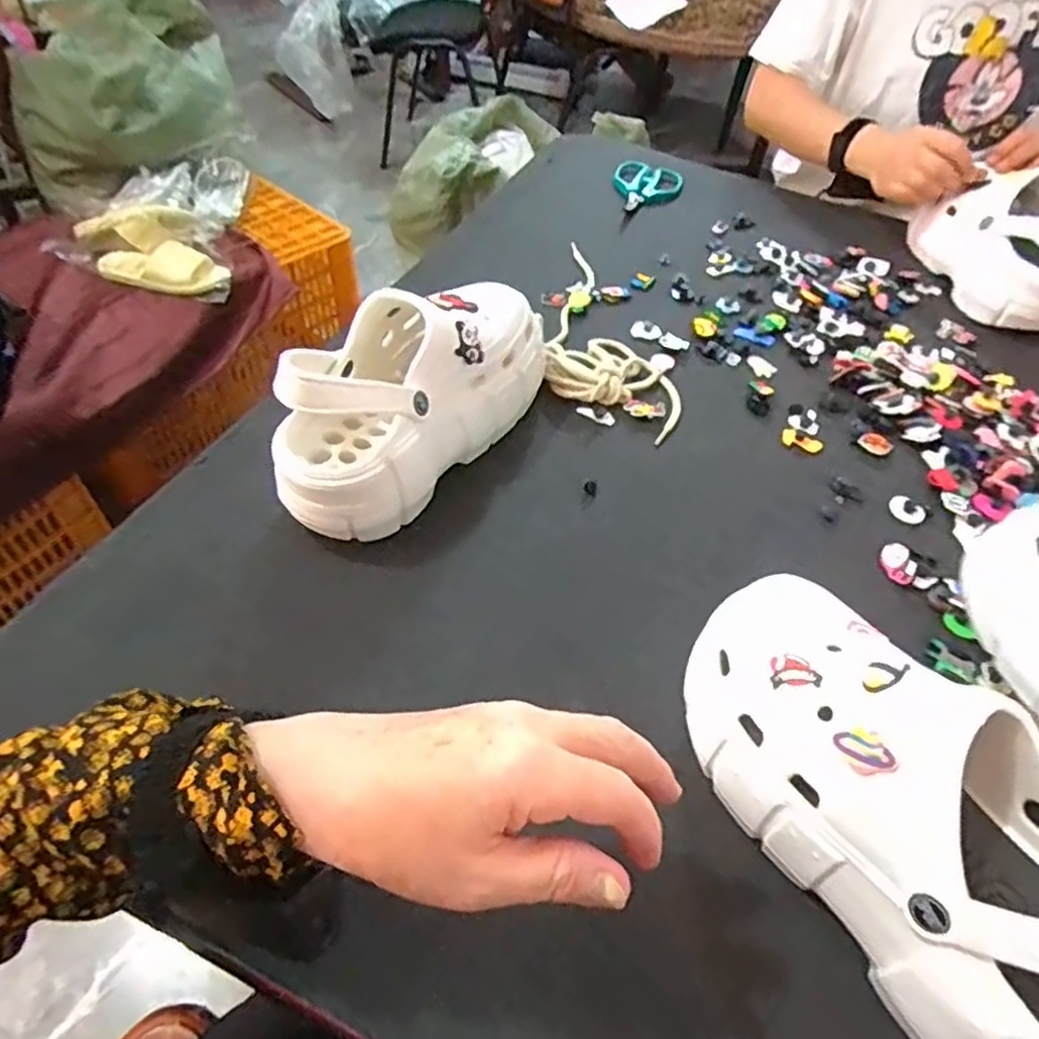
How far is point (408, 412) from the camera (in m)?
0.43
